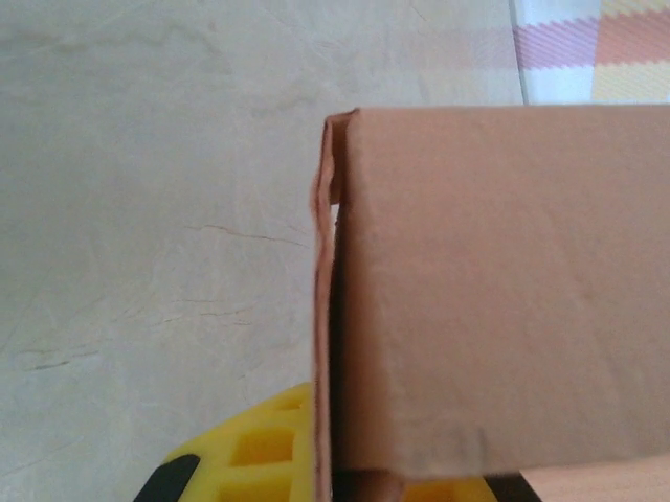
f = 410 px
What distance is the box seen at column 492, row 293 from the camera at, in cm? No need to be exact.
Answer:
Estimated at 5 cm.
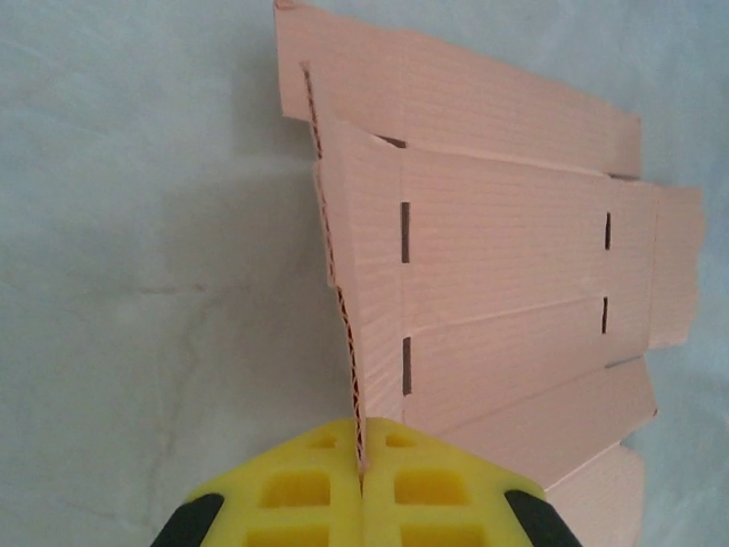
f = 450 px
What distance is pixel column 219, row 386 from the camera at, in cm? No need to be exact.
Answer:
Estimated at 14 cm.
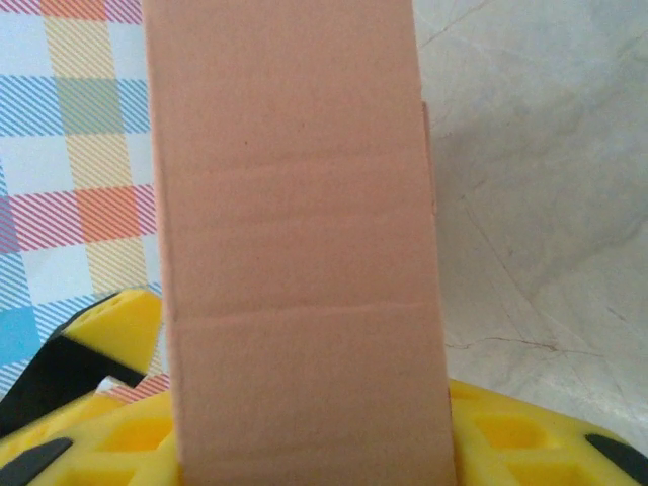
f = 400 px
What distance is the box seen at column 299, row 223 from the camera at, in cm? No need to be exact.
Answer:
Estimated at 6 cm.
